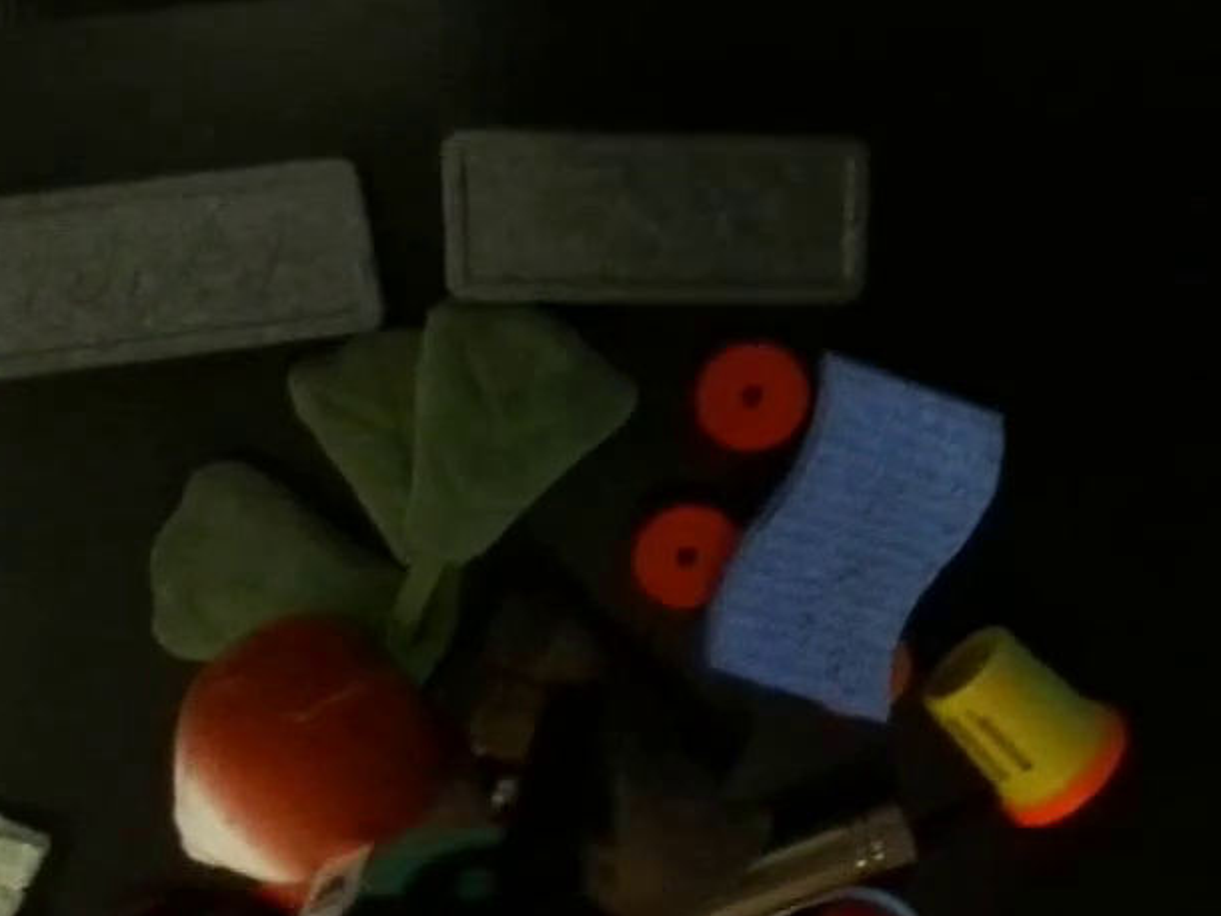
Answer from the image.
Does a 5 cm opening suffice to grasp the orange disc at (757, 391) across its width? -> Yes
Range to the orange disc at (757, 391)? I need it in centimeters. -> 45.6
